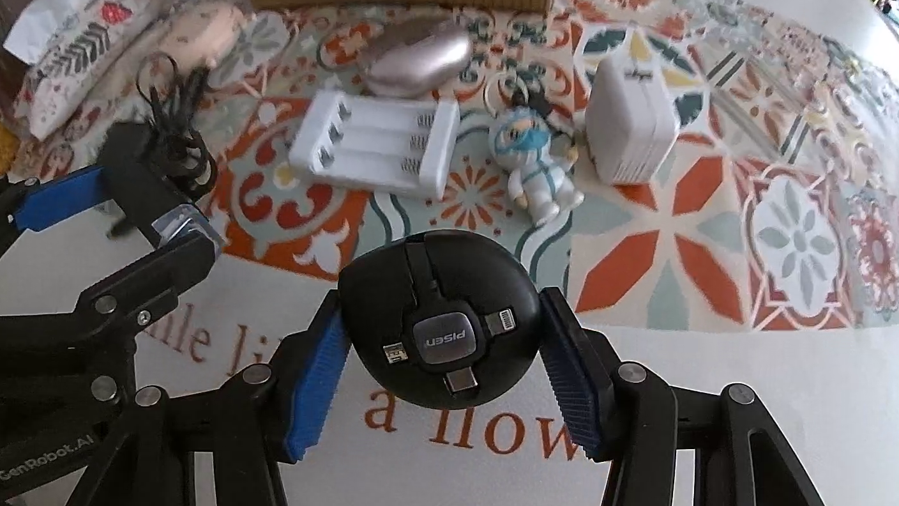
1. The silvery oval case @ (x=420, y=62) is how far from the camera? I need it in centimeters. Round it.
18
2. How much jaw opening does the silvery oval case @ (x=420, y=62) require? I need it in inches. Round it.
2
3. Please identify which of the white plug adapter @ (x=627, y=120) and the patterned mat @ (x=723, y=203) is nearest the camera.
white plug adapter
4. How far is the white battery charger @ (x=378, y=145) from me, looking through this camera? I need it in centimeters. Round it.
18
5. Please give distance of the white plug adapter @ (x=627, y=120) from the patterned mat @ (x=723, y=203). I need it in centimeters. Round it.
8
